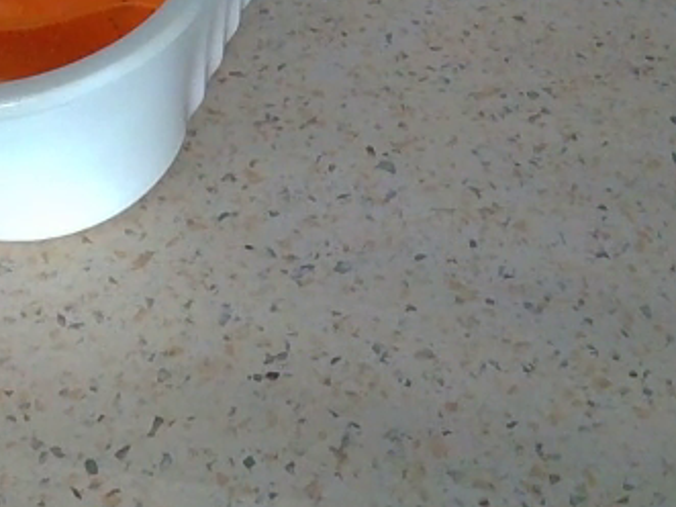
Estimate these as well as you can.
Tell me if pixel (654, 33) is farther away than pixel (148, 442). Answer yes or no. Yes.
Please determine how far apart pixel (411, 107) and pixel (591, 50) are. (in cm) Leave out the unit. 6.7
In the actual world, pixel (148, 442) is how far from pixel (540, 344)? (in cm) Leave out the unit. 9.3
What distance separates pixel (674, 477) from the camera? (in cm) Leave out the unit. 18.2
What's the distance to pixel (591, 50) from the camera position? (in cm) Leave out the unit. 25.6
